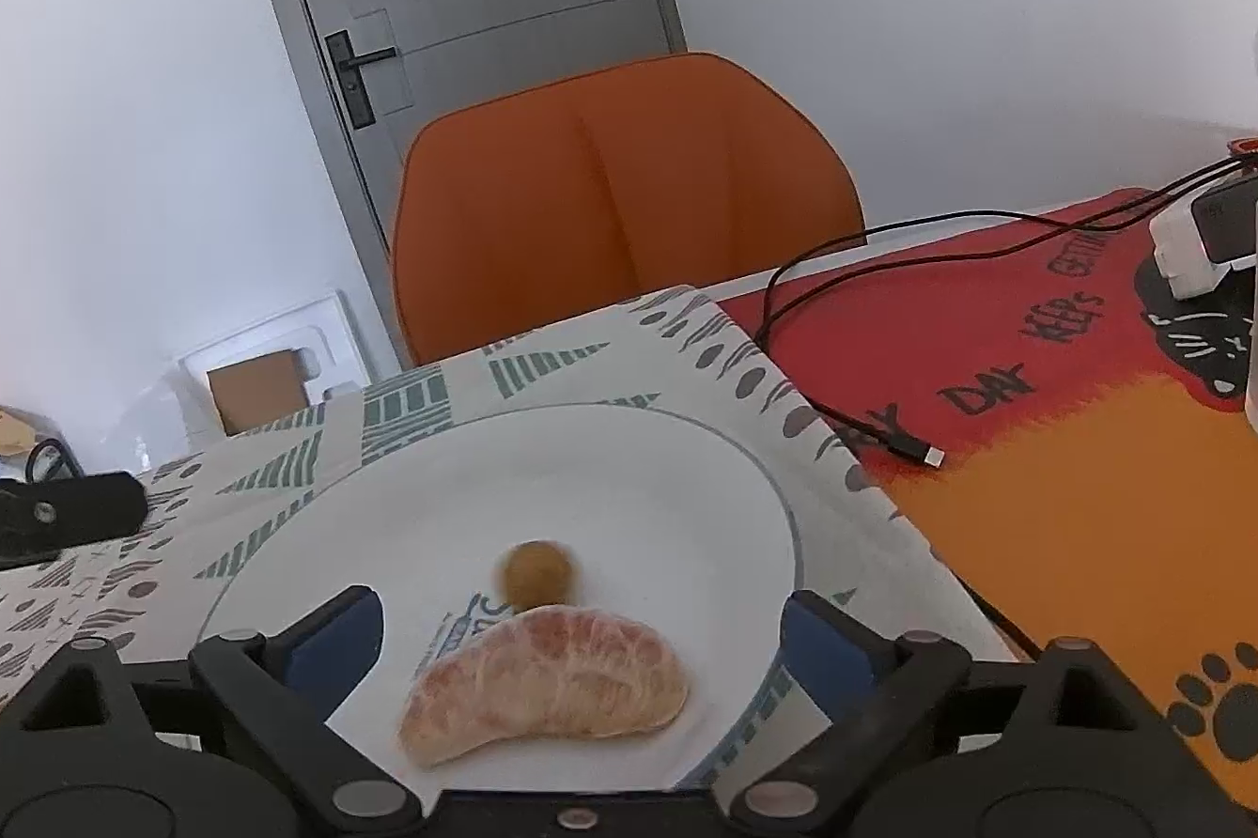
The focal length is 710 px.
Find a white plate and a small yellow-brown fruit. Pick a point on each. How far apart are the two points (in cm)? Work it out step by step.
White plate: at (679, 535), depth ≈ 23.3 cm
Small yellow-brown fruit: at (534, 569), depth ≈ 24.1 cm
Difference in the image plane ≈ 5.1 cm
Depth difference = 24.1 − 23.3 = 0.8 cm
Total distance = √(difference in the image plane² + depth difference²) = √(5.1² + 0.8²) = 5.2 cm
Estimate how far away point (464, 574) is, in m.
0.265
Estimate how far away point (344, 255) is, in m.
1.550
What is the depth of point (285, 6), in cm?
125.3
